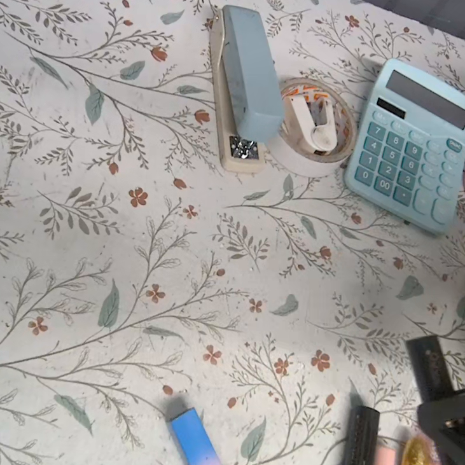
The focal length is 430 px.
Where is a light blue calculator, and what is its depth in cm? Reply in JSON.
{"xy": [421, 119], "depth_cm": 44.4}
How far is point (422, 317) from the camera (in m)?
0.392
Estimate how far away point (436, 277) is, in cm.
41.2
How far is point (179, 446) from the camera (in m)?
0.285
